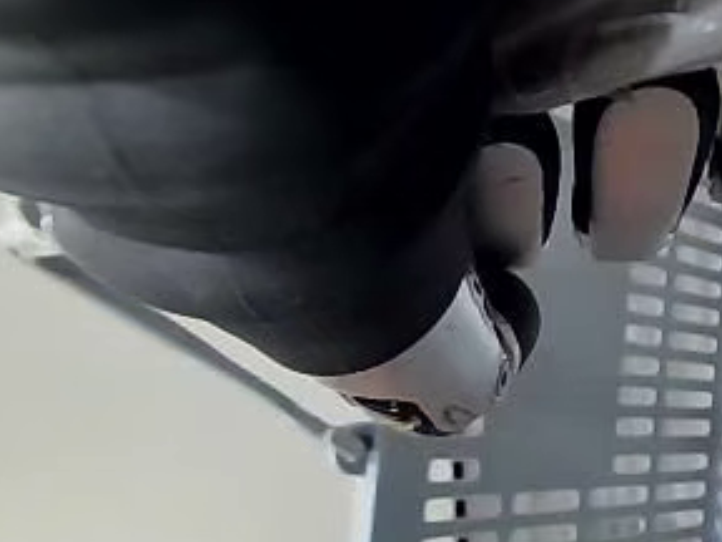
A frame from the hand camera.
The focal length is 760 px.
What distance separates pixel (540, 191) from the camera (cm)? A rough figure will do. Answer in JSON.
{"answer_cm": 11}
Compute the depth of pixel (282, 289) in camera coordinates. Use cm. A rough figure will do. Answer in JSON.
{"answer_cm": 8}
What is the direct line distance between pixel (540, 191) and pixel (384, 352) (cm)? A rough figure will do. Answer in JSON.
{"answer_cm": 3}
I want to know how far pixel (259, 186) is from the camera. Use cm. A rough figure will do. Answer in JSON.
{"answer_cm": 7}
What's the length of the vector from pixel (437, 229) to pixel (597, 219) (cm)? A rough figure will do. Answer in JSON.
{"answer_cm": 4}
